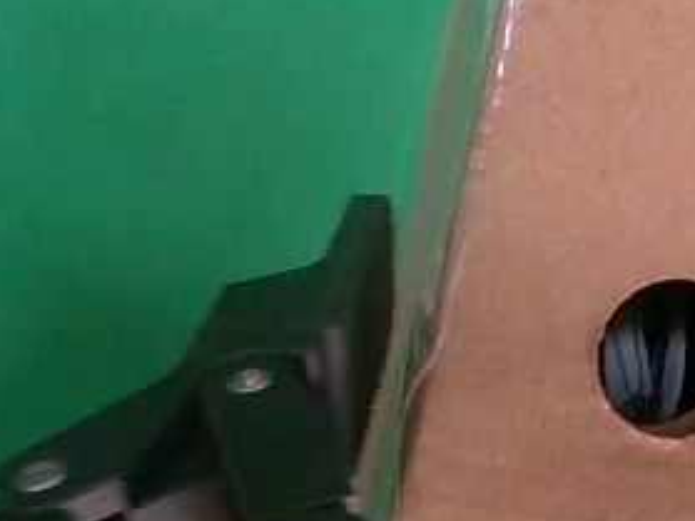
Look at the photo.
Q1. From where this photo was taken, how far away is the spot at pixel (66, 53), in cm? No need to be exact. Tell me briefly.
A1. 40 centimetres or so.

Q2. Which is closer: the spot at pixel (21, 46), the spot at pixel (265, 392)? Tell me briefly.
A2. Pretty sure it's the spot at pixel (265, 392).

Q3. How far away from the viewer does the spot at pixel (125, 130) sit, in cm? No need to be exact. Tell me briefly.
A3. I'd estimate 40 centimetres.

